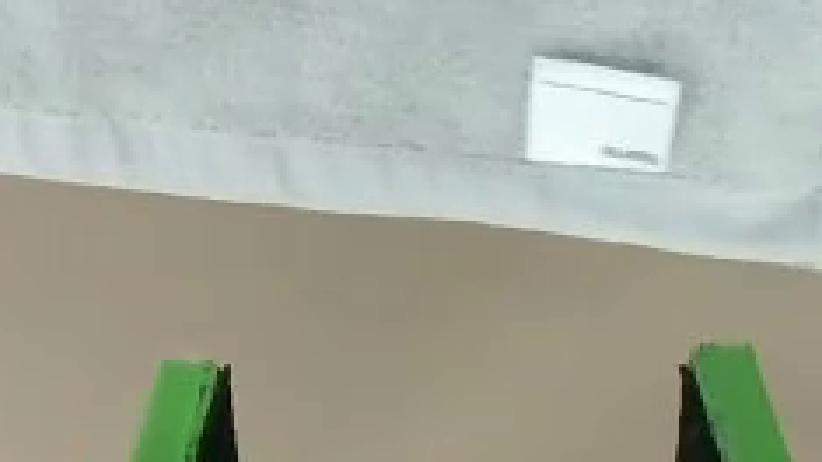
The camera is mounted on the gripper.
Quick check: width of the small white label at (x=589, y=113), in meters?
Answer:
0.022 m
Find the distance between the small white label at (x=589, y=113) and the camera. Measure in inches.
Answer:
10.7 in
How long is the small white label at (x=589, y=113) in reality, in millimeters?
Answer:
31 mm
